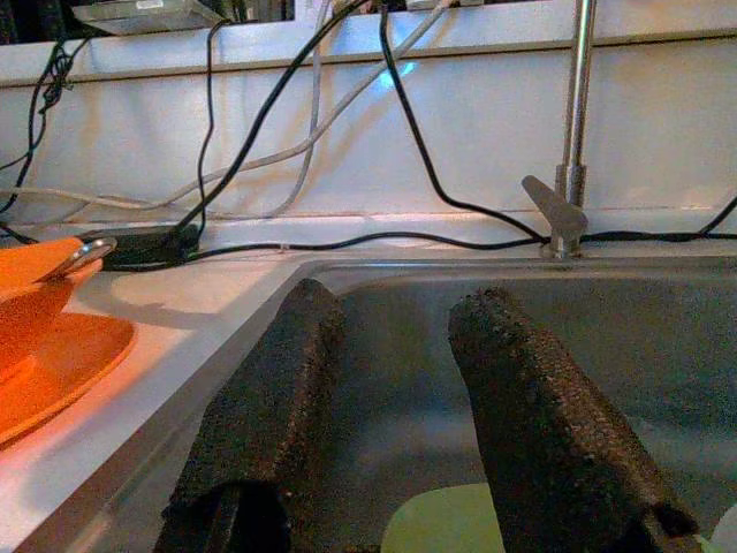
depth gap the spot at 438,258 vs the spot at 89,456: 284 mm.
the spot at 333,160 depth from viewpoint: 506 mm.
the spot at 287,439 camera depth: 60 mm.
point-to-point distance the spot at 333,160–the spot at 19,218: 408 mm.
